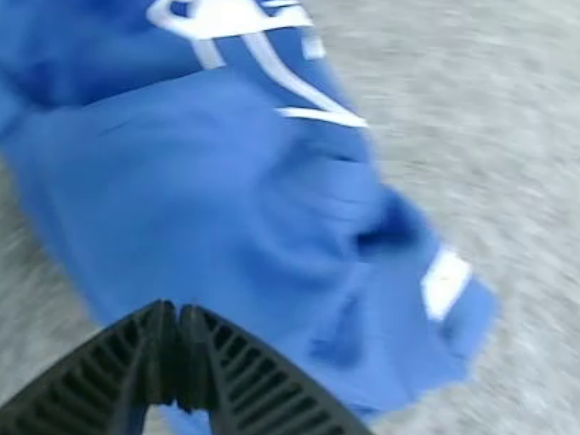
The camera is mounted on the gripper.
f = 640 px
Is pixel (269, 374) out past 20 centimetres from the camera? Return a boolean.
False

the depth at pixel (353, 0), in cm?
30.1 centimetres.

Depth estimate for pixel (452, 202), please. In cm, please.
27.6 centimetres.

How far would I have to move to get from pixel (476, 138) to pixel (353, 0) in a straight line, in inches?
3.3 inches.

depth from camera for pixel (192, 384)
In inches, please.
4.6 inches.

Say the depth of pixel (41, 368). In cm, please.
21.5 centimetres.

